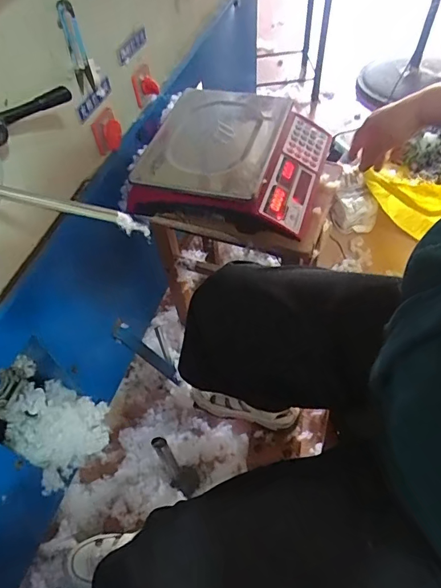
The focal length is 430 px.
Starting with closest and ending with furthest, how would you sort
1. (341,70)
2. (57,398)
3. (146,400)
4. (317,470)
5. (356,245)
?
(317,470) → (57,398) → (146,400) → (356,245) → (341,70)

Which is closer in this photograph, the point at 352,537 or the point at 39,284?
the point at 352,537

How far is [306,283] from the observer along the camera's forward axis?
1.853ft

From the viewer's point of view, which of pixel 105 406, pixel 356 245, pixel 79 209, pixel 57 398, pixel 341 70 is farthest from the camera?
pixel 341 70

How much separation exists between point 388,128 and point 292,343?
327 mm

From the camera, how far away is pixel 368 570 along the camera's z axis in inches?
15.77

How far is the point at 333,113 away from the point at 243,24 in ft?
2.32

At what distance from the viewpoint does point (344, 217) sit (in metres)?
1.35

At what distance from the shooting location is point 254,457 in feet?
3.01

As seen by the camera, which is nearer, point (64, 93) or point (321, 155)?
point (64, 93)

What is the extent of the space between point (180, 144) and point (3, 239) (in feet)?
1.24

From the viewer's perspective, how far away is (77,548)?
31.89 inches

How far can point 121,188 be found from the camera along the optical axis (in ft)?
2.57

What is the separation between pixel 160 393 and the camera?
3.557ft

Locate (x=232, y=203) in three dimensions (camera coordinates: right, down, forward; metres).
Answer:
(0.020, -0.151, 0.718)

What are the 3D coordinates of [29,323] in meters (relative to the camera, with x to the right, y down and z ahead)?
(-0.394, 0.062, 0.890)

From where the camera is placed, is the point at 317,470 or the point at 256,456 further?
the point at 256,456

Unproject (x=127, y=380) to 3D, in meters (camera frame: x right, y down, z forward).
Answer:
(-0.232, 0.215, 1.073)

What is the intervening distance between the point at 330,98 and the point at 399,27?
0.33 meters

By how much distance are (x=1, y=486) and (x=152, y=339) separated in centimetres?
49.3

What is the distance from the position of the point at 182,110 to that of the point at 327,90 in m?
1.14

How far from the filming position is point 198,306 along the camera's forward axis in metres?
0.67

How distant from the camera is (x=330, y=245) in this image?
4.276ft
